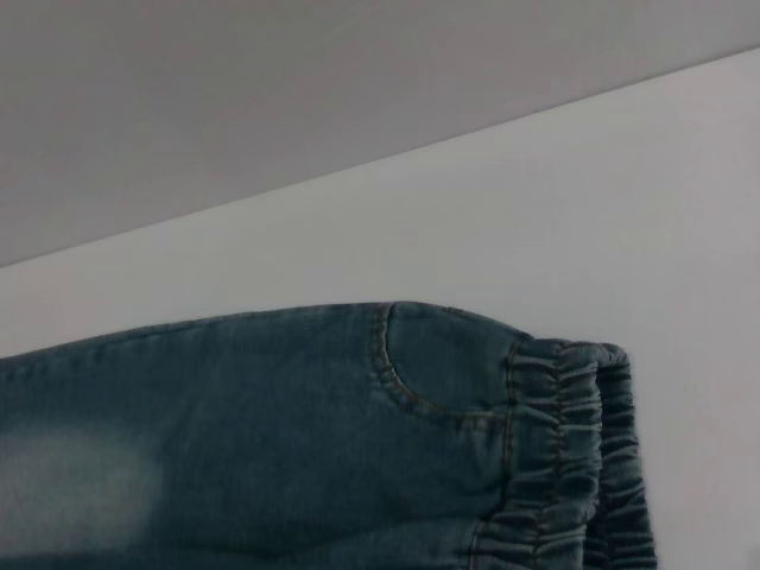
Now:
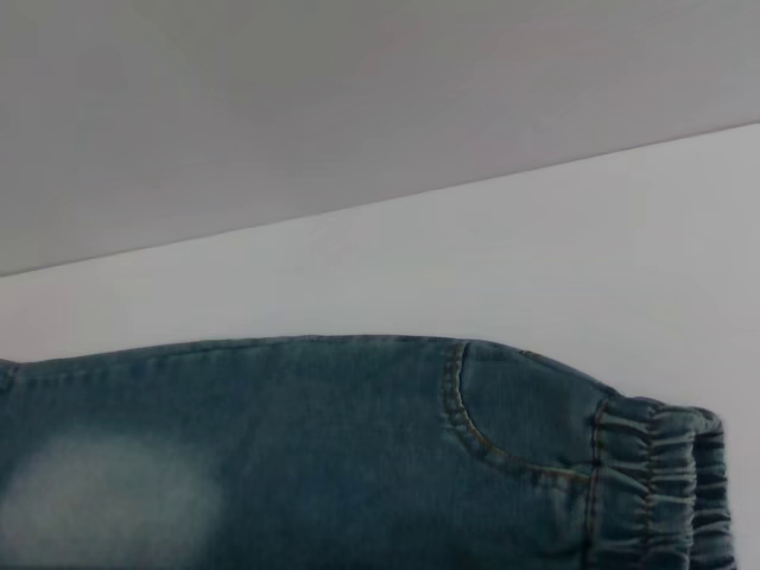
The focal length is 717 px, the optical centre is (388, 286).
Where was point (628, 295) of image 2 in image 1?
[542, 247]
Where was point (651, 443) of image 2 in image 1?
[558, 377]
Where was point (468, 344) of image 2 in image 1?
[393, 306]
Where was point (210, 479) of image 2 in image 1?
[151, 458]
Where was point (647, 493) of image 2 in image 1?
[558, 424]
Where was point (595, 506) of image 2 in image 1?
[511, 442]
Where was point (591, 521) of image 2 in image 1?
[509, 456]
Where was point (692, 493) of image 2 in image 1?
[599, 420]
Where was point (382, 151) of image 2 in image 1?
[304, 129]
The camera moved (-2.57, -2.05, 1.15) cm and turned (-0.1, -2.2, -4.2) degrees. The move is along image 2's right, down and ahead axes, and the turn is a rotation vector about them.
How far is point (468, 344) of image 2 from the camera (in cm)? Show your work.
In image 1: (393, 306)
Lens distortion: small
Corrected for the turn = (393, 306) rotated by (0.1, 2.2, 4.2) degrees = (419, 306)
Disparity in x = 419 - 468 = -49 px
Pixels from centre = 419 - 388 = 31 px
Depth = (focal length * move right - pixels from centre * move ahead) / disparity = (717 * (-2.57) - 31 * 1.15) / (-49) = (-1842.69 - 35.65) / (-49) = -1878.34 / (-49) = 38.3 cm
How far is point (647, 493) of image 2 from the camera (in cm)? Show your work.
In image 1: (558, 424)
Lens distortion: small
Corrected for the turn = (558, 424) rotated by (0.1, 2.2, 4.2) degrees = (577, 437)
Disparity in x = 577 - 647 = -70 px
Pixels from centre = 577 - 388 = 189 px
Depth = (focal length * move right - pixels from centre * move ahead) / disparity = (717 * (-2.57) - 189 * 1.15) / (-70) = (-1842.69 - 217.35) / (-70) = -2060.04 / (-70) = 29.4 cm
